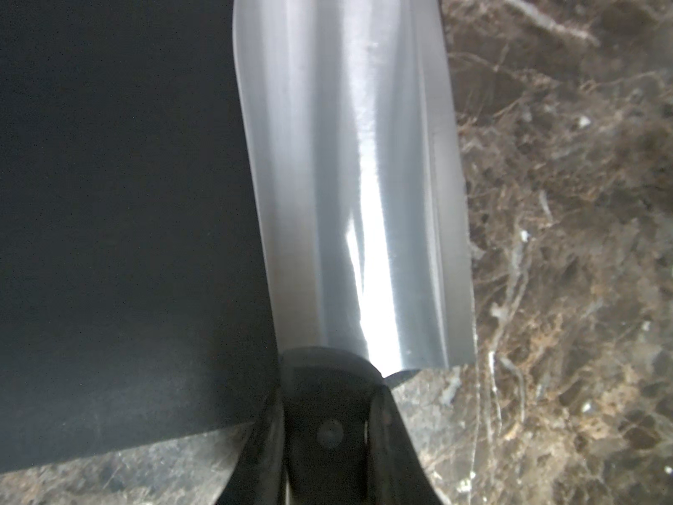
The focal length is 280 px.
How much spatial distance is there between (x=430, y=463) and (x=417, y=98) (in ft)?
0.442

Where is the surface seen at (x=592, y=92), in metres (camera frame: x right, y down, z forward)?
(0.103, -0.061, 0.121)

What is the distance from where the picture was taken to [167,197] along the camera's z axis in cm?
9.3

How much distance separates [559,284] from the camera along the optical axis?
12.3 cm

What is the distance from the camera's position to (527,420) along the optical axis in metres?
0.123

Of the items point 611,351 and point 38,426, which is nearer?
point 38,426

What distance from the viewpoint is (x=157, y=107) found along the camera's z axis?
0.090 meters

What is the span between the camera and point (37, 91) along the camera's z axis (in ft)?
0.272

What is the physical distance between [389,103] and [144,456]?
151 mm

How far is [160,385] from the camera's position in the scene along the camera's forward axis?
0.096 meters

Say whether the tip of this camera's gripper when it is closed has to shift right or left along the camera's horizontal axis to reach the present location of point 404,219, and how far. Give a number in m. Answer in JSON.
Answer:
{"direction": "right", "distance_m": 0.033}

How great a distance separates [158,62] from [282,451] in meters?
0.117

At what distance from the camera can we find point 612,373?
12.9 cm

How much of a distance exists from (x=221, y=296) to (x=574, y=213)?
0.469 ft

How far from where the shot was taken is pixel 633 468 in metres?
0.133

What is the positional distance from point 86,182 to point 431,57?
132 millimetres

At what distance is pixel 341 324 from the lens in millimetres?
107

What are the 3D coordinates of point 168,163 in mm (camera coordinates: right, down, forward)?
(-57, -28, 92)

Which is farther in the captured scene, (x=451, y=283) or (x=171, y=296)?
(x=451, y=283)

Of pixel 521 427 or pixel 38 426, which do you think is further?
pixel 521 427

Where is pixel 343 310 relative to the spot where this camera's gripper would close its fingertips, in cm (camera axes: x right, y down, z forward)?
(0.9, -2.8, 1.1)

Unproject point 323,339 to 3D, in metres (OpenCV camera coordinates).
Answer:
(-0.005, 0.030, 0.106)

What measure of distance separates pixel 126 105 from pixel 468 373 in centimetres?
15.4

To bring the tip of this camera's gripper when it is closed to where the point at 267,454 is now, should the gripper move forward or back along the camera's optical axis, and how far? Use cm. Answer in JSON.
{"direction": "back", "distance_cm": 2.8}

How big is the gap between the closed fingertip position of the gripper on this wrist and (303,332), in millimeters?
23
